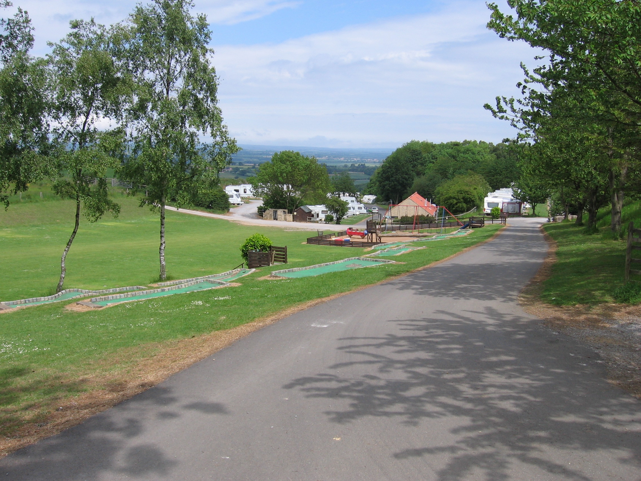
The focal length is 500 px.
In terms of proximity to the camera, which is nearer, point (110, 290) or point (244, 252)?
point (110, 290)

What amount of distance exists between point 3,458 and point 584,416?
625cm

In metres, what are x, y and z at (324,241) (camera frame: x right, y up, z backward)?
(0.32, -0.11, -45.12)

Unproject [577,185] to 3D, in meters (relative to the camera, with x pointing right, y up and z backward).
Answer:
(15.42, 3.28, -30.05)

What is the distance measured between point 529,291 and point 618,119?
4.87 meters

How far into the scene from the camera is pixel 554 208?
2207 inches

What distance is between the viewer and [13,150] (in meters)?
17.1

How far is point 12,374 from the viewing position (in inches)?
307

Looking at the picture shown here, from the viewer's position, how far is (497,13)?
12.1 meters

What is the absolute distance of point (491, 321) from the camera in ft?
33.9

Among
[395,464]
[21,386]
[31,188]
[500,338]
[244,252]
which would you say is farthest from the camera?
[31,188]

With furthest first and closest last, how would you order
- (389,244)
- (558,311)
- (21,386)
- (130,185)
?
(389,244) → (130,185) → (558,311) → (21,386)

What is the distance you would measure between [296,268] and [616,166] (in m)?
12.5

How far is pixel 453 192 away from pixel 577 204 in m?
39.5

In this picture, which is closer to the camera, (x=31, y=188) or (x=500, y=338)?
(x=500, y=338)

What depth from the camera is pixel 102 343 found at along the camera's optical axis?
31.7 ft

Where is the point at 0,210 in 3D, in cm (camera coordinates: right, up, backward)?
(-3642, 342, -5691)

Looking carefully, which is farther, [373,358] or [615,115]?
[615,115]

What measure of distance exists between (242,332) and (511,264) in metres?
13.3

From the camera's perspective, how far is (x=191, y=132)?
21.4m

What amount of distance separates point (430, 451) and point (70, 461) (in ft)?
11.7

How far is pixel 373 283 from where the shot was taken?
15852 millimetres

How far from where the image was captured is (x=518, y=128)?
2181 cm
